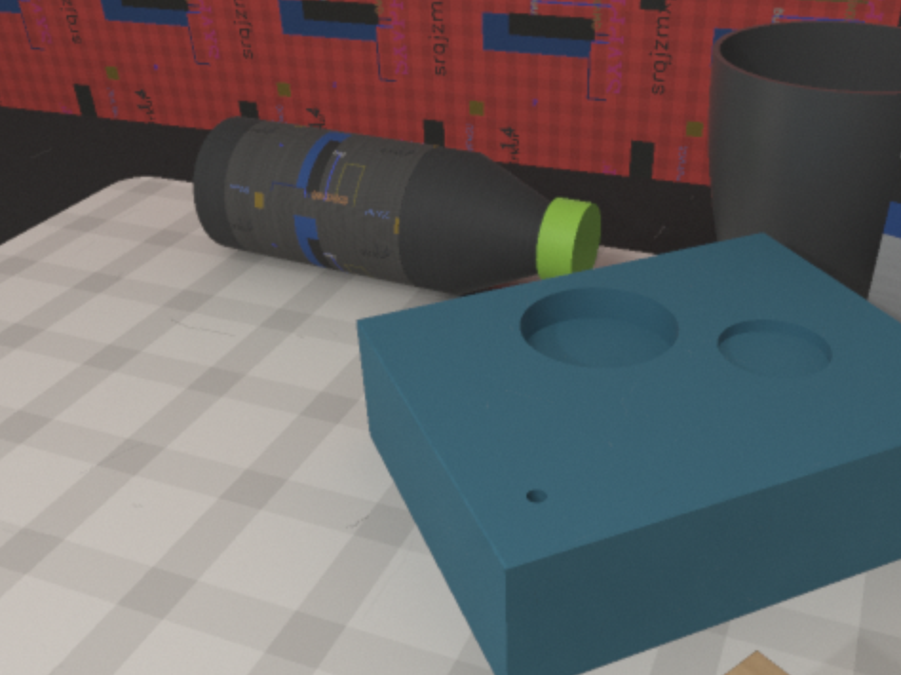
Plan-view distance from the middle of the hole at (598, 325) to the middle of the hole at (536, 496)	8 centimeters
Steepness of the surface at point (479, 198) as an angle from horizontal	42 deg
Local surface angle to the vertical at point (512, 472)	90 deg
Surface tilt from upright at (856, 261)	13 deg
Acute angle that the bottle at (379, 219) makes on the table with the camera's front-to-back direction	61 deg
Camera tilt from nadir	59 deg
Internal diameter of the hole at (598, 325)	4 centimeters
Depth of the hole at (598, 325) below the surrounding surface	1 centimeter
